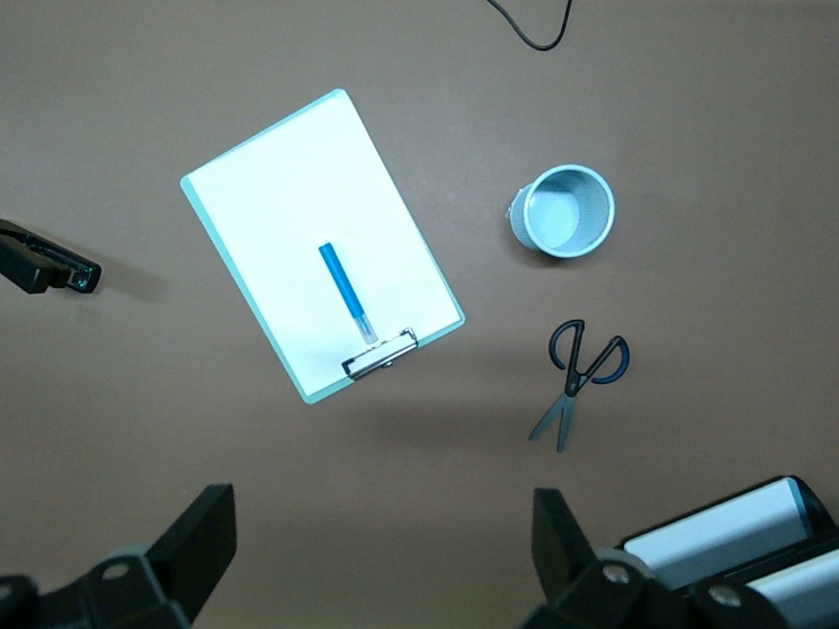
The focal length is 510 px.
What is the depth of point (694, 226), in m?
0.588
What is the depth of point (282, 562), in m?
0.649
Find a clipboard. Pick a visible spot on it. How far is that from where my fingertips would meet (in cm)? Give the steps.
Where the fingertips would meet: pixel (389, 501), depth ≈ 16.4 cm
Clipboard: pixel (307, 184), depth ≈ 59.2 cm
Forward = object depth − fingertip depth = 59.2 − 16.4 = 42.8 cm
Right of the fingertips ≈ -12.4 cm
Down from the fingertips ≈ -21.5 cm
Straight-line distance = √(forward² + right² + down²) = √(42.8² + (-12.4)² + (-21.5)²) = 49.5 cm
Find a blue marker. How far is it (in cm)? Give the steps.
Pixel: (328, 252)
Edge pixels: (324, 245), (372, 342)
Size in the image = √((372 − 324)² + (342 − 245)²) = 108 px
Actual size ≈ 12.6 cm
Depth = focal length × actual size ÷ size in the image = 510 × 12.6 ÷ 108 = 59.5 cm
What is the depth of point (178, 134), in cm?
58.9
